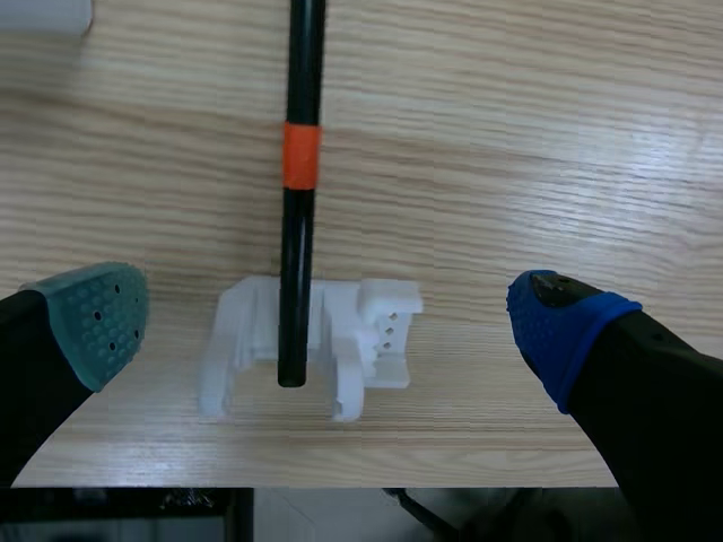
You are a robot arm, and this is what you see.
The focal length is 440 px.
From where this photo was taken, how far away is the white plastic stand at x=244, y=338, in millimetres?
172 mm
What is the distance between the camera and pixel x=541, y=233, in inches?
8.0 in
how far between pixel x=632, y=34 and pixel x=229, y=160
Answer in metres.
0.163 m
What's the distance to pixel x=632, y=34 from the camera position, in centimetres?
16.8 cm
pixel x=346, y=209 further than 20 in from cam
no
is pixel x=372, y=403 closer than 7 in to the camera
no
